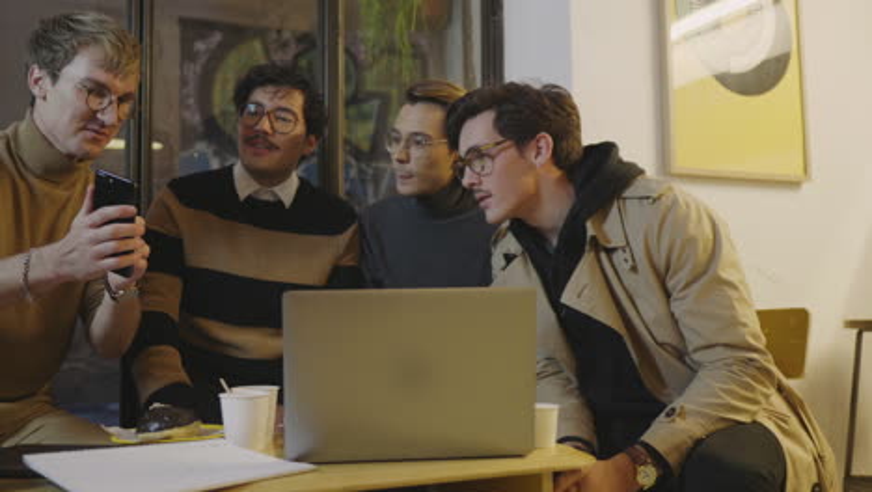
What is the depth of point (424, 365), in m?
1.117
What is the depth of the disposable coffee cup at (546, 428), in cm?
124.7
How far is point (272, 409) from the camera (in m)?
1.310
